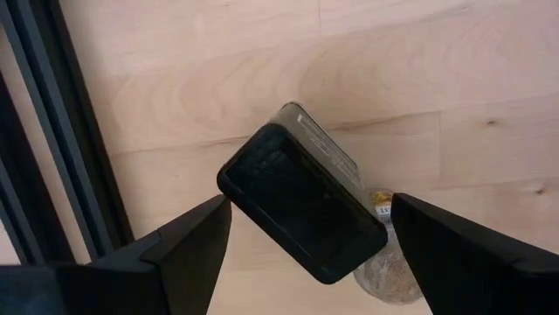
<question>Which is the more distant of the dark black container at (300, 206) and the round jar at (383, 271)?</question>
<answer>the round jar</answer>
<question>Is the gap between the camera and pixel (266, 108) smaller than 30 cm? Reply YES or NO.</question>
<answer>YES</answer>
<question>What depth does the camera see pixel (271, 205) at in centimeters? A rough figure will do.</question>
<answer>9 cm</answer>
<question>Figure out whether pixel (525, 199) or pixel (256, 206) is nearer the camera.</question>
<answer>pixel (256, 206)</answer>
<question>distance pixel (115, 80) and pixel (256, 206)
(in centimeters) A rough figure will do.</question>
<answer>14 cm</answer>
